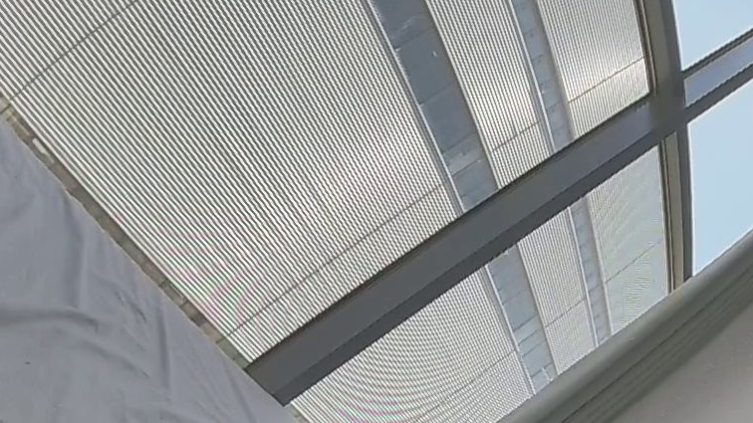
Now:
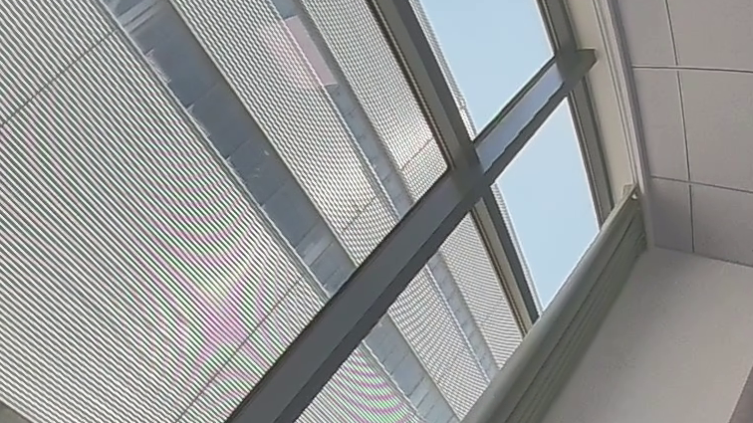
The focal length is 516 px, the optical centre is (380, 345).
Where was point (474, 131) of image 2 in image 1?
[683, 64]
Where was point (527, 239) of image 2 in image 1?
[697, 196]
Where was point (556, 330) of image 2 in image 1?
[699, 300]
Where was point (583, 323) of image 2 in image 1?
[729, 300]
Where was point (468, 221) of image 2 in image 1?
[650, 157]
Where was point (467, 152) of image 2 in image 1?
[674, 81]
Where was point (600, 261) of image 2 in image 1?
out of view
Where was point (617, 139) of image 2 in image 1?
out of view
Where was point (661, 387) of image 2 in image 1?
out of view
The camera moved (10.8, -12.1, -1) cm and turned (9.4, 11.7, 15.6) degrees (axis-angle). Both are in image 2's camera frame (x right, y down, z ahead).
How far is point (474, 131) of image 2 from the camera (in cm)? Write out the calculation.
In image 1: (683, 64)
Lens distortion: too large to triangulate
Depth by eye ~ 190.2 cm
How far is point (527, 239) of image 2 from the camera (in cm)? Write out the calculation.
In image 1: (697, 196)
Lens distortion: too large to triangulate
Depth by eye ~ 223.9 cm
